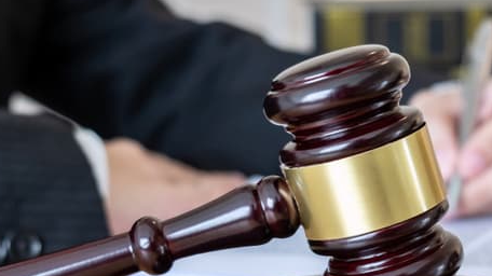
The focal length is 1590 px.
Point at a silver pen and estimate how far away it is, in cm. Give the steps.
Location: (473, 91)
Opposite edges: (451, 207), (488, 17)
Span in the image = √((488 - 451)² + (207 - 17)²) = 194 px
True span ≈ 11.2 cm
Distance = focal length · true span / span in the image = 1590 · 11.2 / 194 = 91.8 cm
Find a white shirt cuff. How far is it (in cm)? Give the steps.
Location: (80, 136)
Opposite edges: (16, 92), (108, 171)
Span in the image = √((108 - 16)² + (171 - 92)²) = 121 px
True span ≈ 6.4 cm
Distance = focal length · true span / span in the image = 1590 · 6.4 / 121 = 84.1 cm
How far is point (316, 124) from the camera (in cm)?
57.4
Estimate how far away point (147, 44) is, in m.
1.18
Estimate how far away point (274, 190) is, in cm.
58.8
